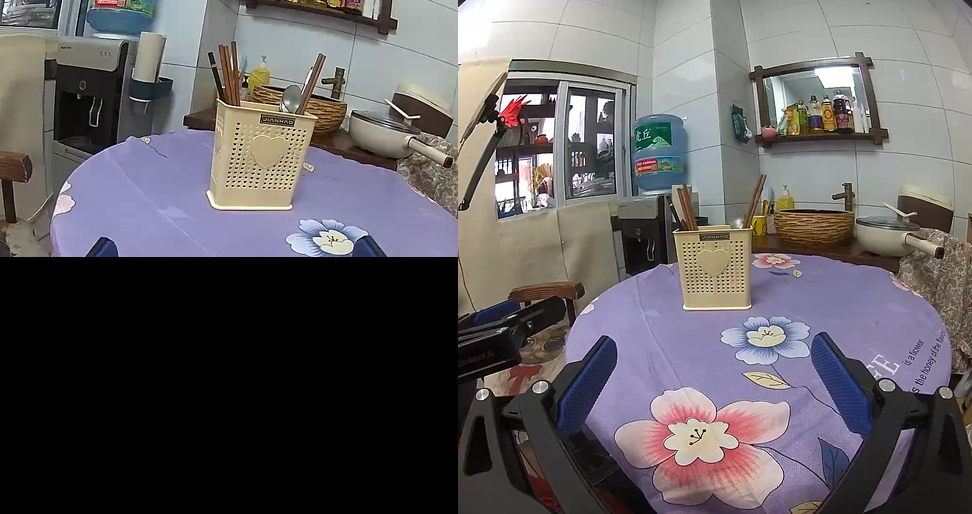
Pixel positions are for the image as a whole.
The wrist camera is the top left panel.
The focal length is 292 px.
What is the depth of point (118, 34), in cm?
94.2
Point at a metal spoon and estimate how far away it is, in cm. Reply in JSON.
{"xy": [289, 99], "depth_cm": 46.6}
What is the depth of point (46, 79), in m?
0.92
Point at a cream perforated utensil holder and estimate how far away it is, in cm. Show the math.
Pixel: (258, 157)
Opposite edges: (213, 153), (302, 163)
Span in the image = sqrt((302 - 213)**2 + (163 - 153)**2) = 90 px
Real span ~ 13.6 cm
Depth = focal length * real span / span in the image = 292 * 13.6 / 90 = 44.1 cm
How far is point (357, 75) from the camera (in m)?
1.29
